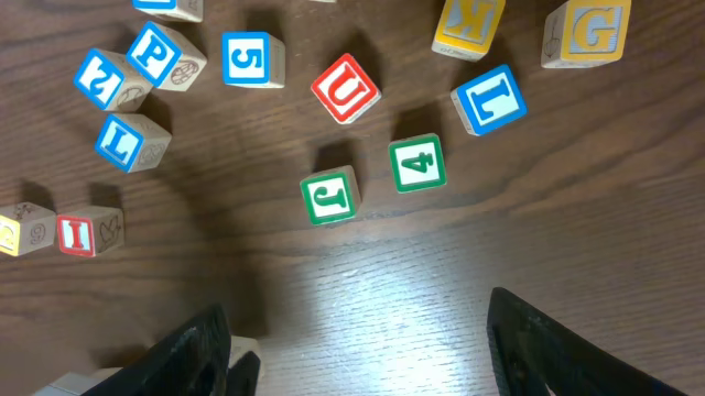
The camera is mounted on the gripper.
On a mirror-reversed display of this view, which side of the block at column 588, row 22 would the wooden cube at column 28, row 220 show up on, right or left?
1) left
2) right
Answer: 2) right
A curtain drawn sideways across the camera's view hides the wooden cube at column 28, row 220 sooner than the block at column 588, row 22. Was it drawn from the right or left?
1) left
2) right
Answer: 1) left
If a scanner read this picture from top to bottom, which of the wooden cube at column 28, row 220 or the block at column 588, row 22 would get scanned first?
1) the wooden cube
2) the block
Answer: 2) the block
